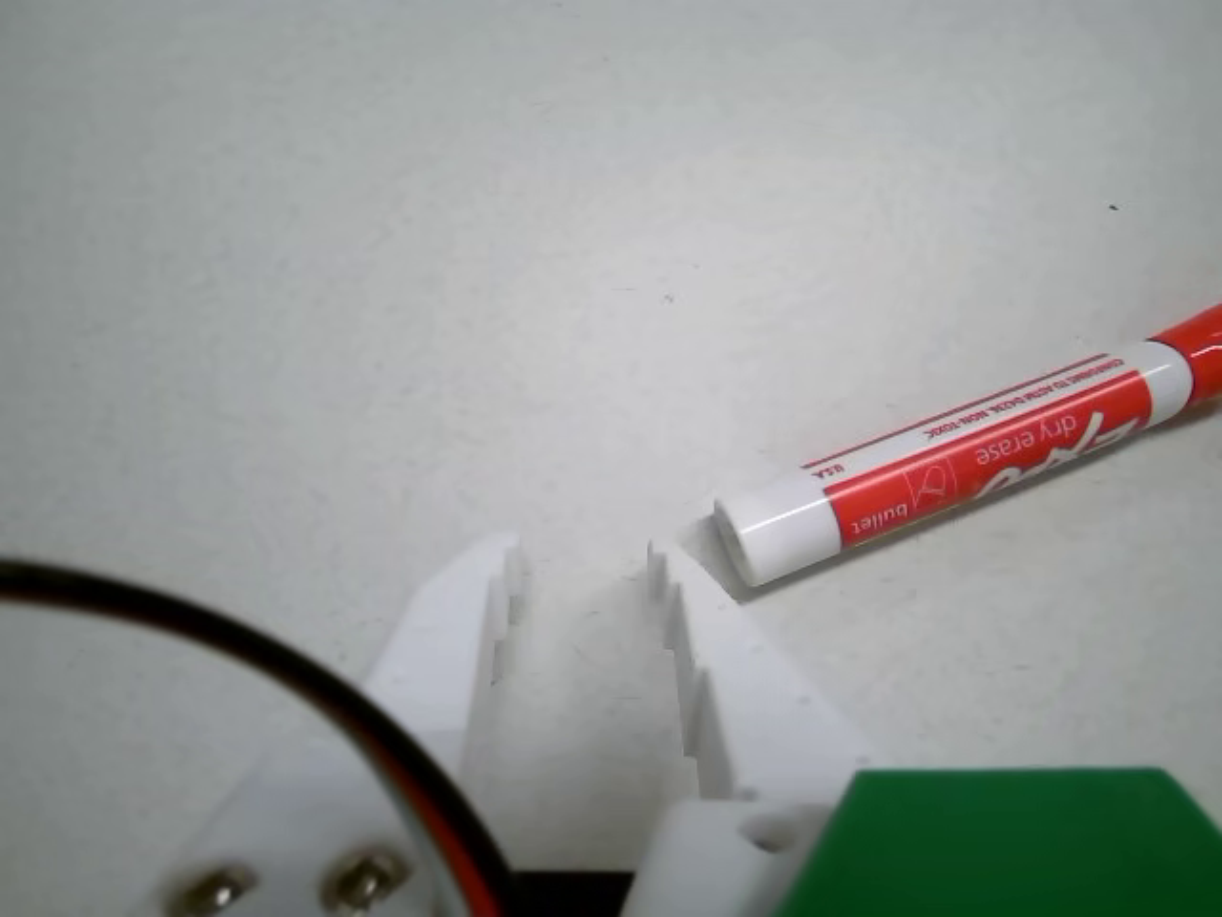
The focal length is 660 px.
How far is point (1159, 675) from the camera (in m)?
0.13
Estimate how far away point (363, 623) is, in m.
0.13
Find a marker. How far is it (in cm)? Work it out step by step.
Pixel: (976, 467)
Endpoints: (964, 406), (998, 489)
Size in pixels = sqrt((998 - 964)**2 + (489 - 406)**2) = 90 px
Physical size ~ 1.7 cm
Distance from the camera = focal length * physical size / size in pixels = 660 * 1.7 / 90 = 12.5 cm
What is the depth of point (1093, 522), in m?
0.14
